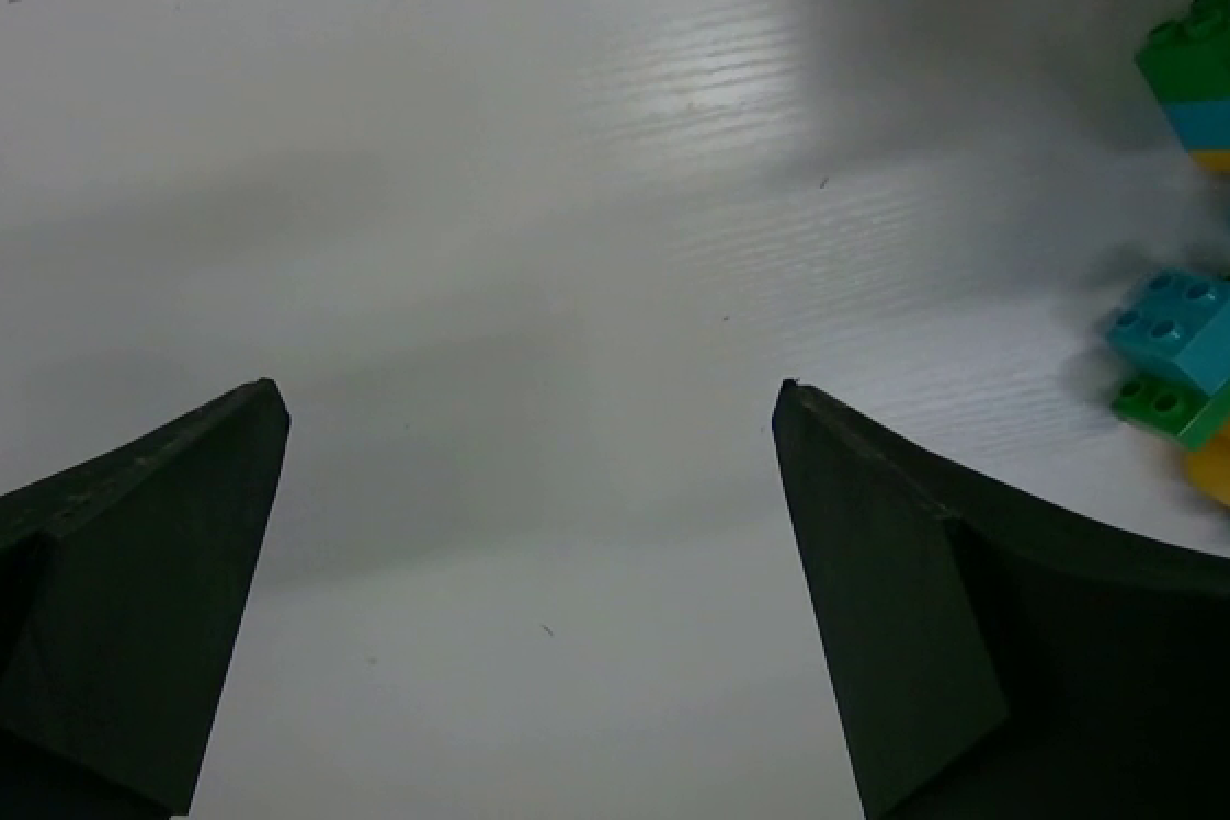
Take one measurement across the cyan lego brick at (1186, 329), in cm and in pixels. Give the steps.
Actual span ~ 3.5 cm
Endpoints: (1169, 381), (1205, 277)
Apparent span = sqrt((1205 - 1169)**2 + (381 - 277)**2) = 110 px
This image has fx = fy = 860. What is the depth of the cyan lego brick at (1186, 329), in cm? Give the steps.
Depth = focal length * actual span / apparent span = 860 * 3.5 / 110 = 27.4 cm
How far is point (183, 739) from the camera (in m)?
0.111
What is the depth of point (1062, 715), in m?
0.065
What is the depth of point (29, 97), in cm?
26.2
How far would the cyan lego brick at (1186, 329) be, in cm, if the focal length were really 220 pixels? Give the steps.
Depth = focal length * actual span / apparent span = 220 * 3.5 / 110 = 7.0 cm
